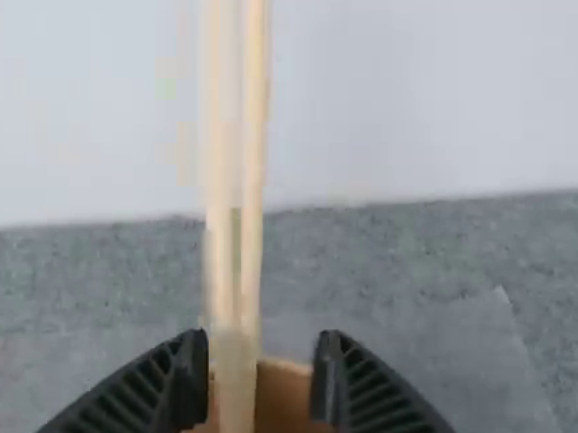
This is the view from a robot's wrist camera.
What is the distance between the camera and pixel x=216, y=163? Round it. Around 41 cm
distance camera pixel x=516, y=364
Round it. Around 36 cm
Where along the depth axis is pixel x=197, y=115, counting from the camera? Round it. Around 38 cm
